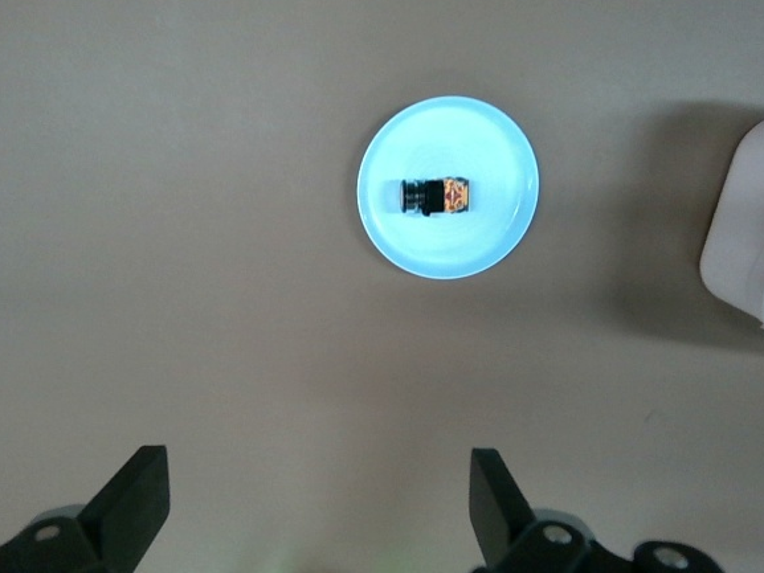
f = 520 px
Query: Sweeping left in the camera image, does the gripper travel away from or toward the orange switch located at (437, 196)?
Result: Away from.
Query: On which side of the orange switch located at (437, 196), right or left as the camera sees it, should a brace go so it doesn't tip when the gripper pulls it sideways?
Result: Left.
